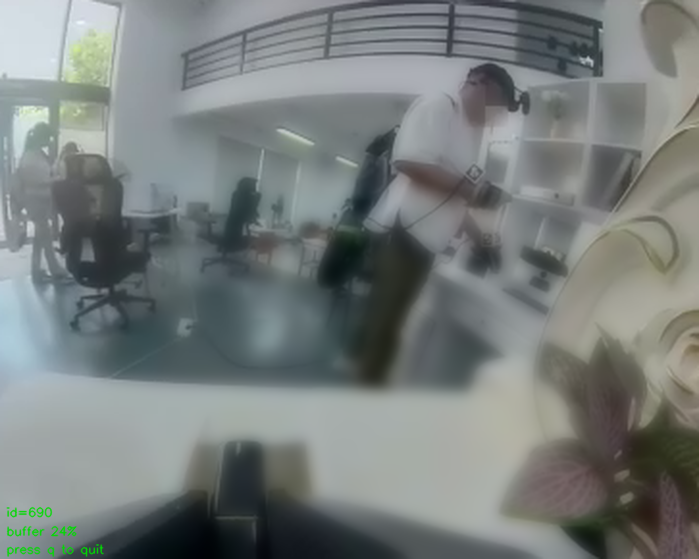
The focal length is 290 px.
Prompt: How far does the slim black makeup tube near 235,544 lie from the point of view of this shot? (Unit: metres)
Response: 0.07 m.

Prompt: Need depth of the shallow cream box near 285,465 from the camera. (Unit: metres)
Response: 0.14 m.

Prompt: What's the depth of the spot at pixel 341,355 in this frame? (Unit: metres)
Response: 1.87 m.

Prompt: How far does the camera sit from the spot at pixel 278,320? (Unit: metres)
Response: 2.45 m.

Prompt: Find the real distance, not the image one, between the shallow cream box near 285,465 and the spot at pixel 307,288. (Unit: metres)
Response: 3.46 m.

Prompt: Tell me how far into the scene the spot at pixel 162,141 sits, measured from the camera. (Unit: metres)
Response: 4.18 m.

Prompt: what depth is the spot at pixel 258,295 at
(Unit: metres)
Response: 2.93 m.

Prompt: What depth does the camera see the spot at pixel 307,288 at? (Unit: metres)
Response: 3.56 m.

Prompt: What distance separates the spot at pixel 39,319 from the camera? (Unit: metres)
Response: 1.41 m.

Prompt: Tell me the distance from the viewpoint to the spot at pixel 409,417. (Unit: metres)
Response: 0.17 m.

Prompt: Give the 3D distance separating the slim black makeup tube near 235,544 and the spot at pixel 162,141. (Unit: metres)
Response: 5.64 m.

